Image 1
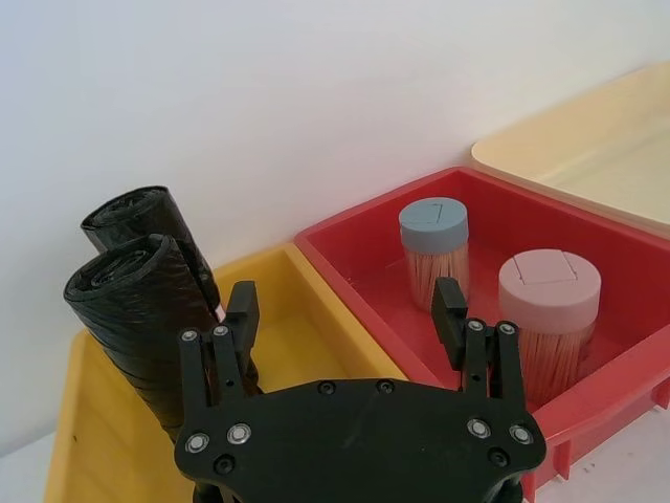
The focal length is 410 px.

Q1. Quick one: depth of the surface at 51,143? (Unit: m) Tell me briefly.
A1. The camera is 0.256 m from the surface at 51,143.

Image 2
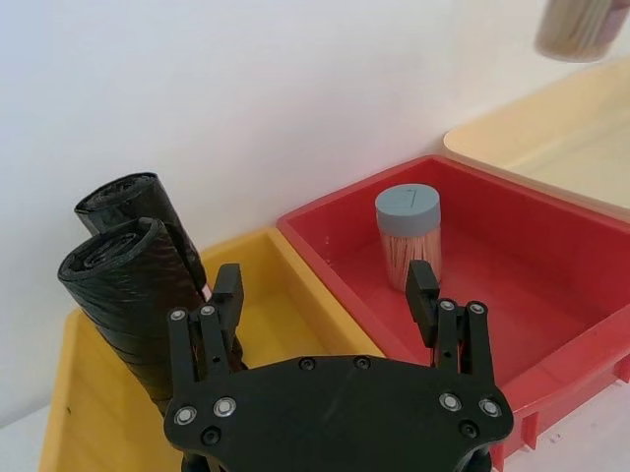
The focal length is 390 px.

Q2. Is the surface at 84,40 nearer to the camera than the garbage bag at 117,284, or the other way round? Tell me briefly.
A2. the garbage bag at 117,284

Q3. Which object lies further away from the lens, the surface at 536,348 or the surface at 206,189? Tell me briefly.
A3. My answer is the surface at 206,189.

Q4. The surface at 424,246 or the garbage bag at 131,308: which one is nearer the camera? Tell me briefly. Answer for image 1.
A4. I'd say the garbage bag at 131,308.

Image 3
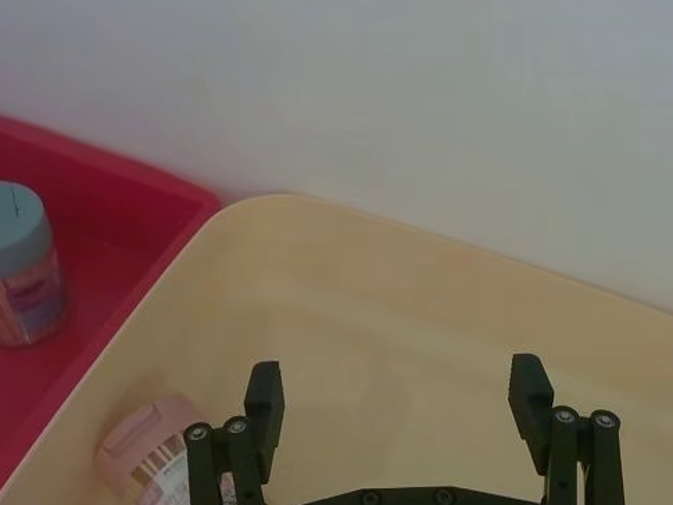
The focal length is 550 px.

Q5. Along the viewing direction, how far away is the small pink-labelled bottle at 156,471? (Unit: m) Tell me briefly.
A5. It's about 0.229 m away.

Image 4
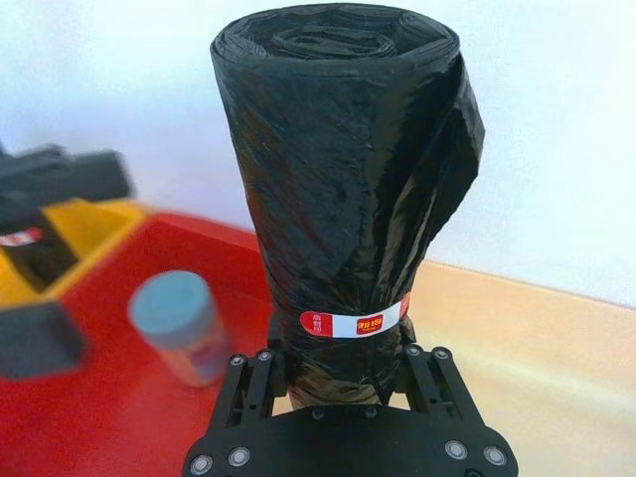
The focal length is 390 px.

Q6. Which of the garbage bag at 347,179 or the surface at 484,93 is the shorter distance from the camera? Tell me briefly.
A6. The garbage bag at 347,179 is closer.

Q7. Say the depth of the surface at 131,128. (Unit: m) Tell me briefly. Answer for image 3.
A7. About 0.327 m from the camera.

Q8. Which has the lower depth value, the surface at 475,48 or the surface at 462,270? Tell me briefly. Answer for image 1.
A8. The surface at 462,270, it seems.

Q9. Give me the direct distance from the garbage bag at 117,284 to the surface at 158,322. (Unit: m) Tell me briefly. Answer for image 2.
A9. It comes to 0.027 m.

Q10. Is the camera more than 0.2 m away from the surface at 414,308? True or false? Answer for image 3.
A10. True

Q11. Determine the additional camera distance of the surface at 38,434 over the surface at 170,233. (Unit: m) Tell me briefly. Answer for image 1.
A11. Roughly 0.091 m farther from the camera.

